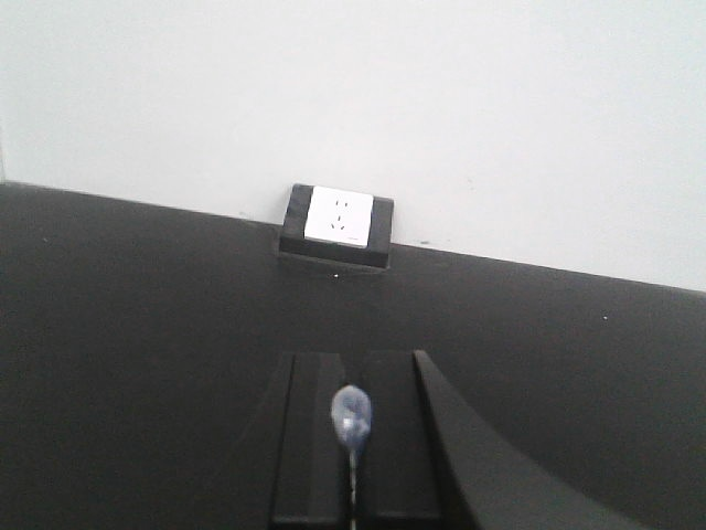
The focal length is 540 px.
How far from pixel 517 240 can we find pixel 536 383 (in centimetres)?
29.1

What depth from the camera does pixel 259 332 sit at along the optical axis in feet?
1.836

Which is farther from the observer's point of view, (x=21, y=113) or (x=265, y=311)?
(x=21, y=113)

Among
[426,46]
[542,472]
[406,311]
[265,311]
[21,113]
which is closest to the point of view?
[542,472]

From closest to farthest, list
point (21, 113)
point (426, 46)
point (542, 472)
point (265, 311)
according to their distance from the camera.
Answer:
point (542, 472) < point (265, 311) < point (426, 46) < point (21, 113)

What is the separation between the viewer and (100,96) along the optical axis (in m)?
0.745

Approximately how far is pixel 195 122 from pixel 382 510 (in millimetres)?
740

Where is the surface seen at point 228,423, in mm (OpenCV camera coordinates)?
(-101, 143, 442)

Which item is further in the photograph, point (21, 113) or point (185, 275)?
point (21, 113)

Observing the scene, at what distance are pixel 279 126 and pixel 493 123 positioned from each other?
28.8cm

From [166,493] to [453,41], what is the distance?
584 mm

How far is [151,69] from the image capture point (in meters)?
0.724

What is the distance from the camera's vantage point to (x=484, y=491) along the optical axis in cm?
7.1

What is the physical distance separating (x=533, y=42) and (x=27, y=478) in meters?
0.678

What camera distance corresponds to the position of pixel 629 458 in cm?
47.5

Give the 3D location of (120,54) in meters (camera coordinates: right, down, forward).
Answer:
(-0.306, -0.252, 0.719)

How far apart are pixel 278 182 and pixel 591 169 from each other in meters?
0.433

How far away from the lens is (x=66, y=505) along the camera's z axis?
357mm

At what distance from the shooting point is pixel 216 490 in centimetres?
7.5

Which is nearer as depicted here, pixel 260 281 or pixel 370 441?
pixel 370 441

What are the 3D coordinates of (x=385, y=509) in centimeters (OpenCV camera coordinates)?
(0.4, 3.7, 7.7)

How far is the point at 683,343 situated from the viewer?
0.670 metres

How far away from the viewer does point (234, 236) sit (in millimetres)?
753
